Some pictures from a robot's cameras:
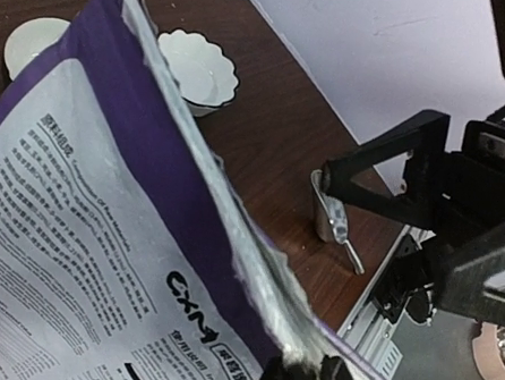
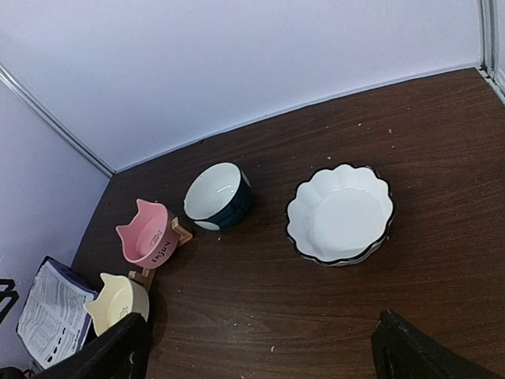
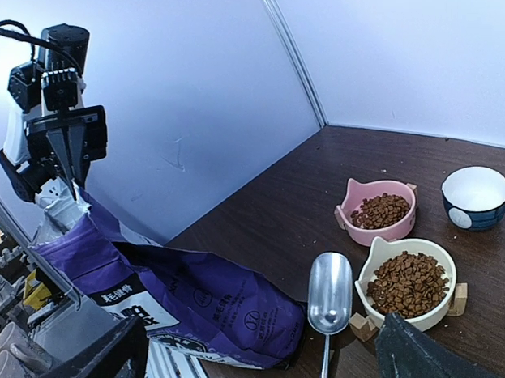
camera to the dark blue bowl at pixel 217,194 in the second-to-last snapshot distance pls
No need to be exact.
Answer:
47 cm
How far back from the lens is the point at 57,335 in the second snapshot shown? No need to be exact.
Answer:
44 cm
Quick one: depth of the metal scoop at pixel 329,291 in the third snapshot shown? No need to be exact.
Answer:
34 cm
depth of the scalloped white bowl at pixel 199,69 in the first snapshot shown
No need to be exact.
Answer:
56 cm
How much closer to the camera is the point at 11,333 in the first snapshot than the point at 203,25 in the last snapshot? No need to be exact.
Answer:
51 cm
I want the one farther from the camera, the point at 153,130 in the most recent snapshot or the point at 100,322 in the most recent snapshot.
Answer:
The point at 153,130 in the most recent snapshot
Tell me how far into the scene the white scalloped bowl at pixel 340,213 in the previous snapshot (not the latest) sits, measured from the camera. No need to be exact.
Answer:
34 cm
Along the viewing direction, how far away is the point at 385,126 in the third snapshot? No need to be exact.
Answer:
73 cm
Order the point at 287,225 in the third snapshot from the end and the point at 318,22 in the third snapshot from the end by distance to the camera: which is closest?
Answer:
The point at 287,225 in the third snapshot from the end
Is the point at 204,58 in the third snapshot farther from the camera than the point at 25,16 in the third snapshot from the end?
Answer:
Yes
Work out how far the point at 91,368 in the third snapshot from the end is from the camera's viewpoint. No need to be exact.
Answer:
19 cm
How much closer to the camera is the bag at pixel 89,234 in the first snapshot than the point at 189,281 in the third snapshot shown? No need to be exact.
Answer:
9 cm
